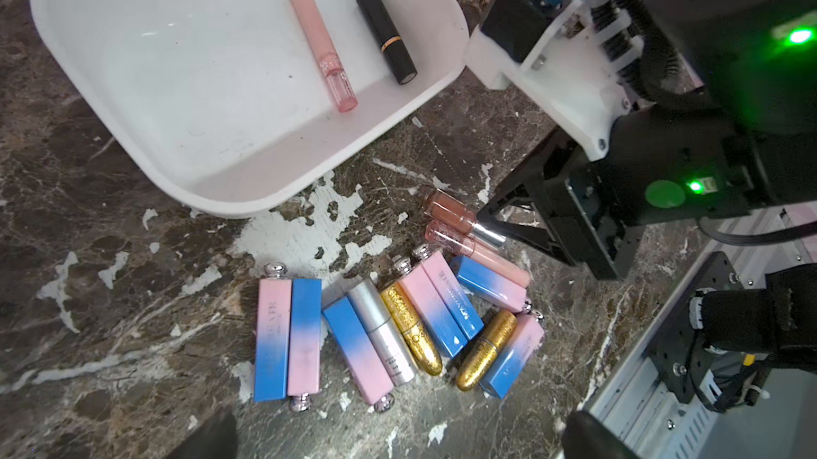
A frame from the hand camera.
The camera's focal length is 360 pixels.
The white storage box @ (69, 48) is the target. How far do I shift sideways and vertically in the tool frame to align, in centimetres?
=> left by 16.7 centimetres; up by 8.3 centimetres
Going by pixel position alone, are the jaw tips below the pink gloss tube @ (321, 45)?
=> yes
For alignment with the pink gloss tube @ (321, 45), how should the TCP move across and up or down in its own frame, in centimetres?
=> left by 6.2 centimetres; up by 8.1 centimetres
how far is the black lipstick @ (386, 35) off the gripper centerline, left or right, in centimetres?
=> left by 1.2 centimetres
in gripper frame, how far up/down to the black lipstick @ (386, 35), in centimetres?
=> up by 8.8 centimetres
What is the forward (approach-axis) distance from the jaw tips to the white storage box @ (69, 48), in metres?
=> 0.136 metres
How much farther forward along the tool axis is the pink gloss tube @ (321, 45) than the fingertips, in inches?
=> 9.7 inches
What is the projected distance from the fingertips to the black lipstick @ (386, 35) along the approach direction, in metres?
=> 0.276 metres
